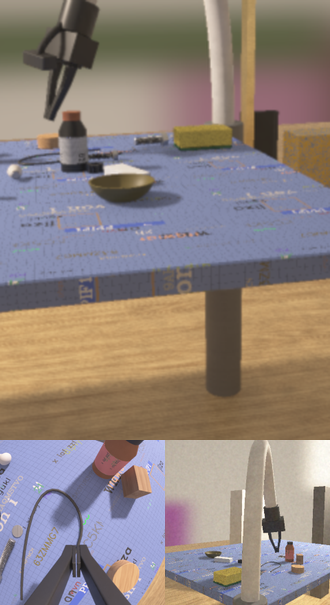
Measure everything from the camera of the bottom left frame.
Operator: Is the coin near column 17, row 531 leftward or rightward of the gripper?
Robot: Left
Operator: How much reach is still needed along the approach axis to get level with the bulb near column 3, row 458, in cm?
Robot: 7.5 cm
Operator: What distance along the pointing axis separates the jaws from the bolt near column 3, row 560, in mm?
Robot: 30 mm
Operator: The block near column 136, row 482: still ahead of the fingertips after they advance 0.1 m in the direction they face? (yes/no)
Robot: No
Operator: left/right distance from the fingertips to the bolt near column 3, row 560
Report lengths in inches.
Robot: 4.3 in left
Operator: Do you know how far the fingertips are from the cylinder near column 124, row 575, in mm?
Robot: 107 mm
